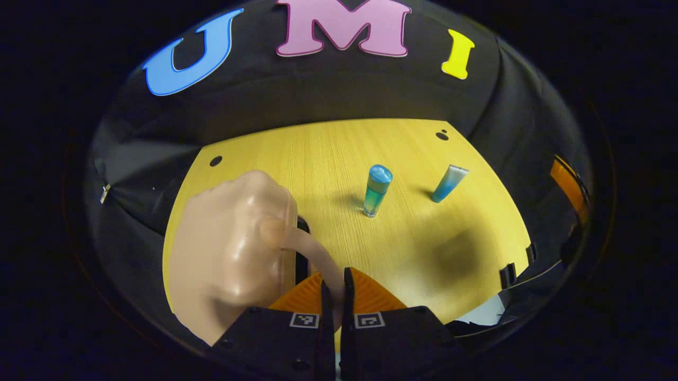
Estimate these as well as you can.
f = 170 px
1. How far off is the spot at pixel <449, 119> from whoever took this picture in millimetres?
601 millimeters
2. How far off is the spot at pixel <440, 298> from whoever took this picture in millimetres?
252 millimeters
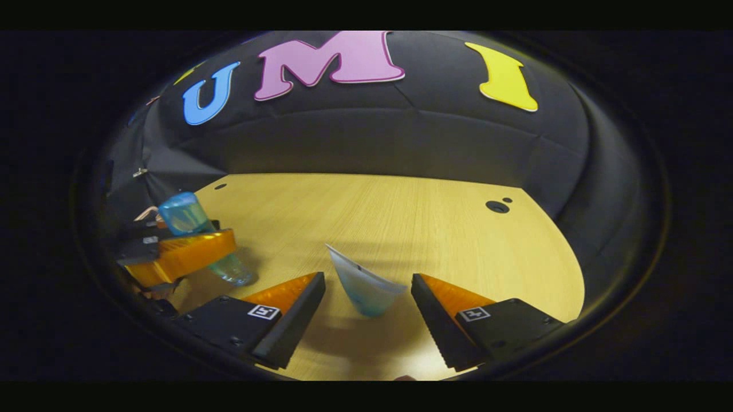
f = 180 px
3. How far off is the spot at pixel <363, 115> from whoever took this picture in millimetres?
316 millimeters
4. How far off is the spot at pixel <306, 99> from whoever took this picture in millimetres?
285 millimeters
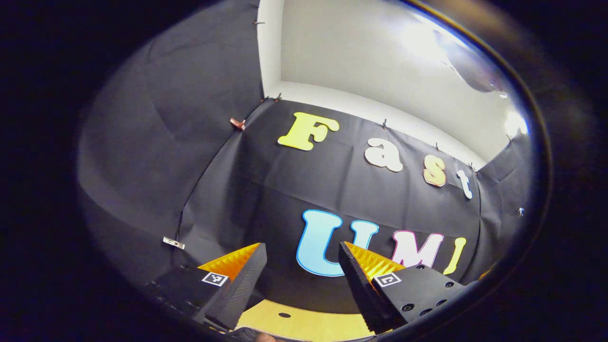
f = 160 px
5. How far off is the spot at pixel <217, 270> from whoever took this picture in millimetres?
72 millimeters
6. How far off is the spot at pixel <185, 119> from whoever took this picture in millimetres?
453 millimeters
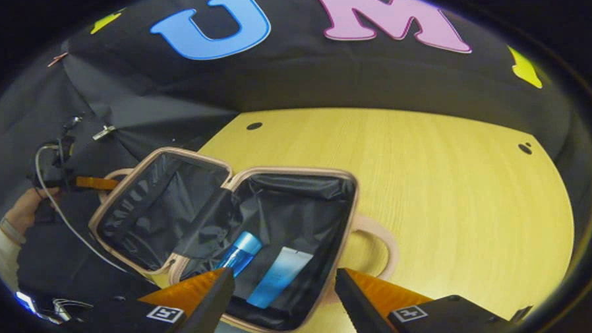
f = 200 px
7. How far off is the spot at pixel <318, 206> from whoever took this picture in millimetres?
337 millimeters
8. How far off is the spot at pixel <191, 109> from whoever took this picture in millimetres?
630 millimeters
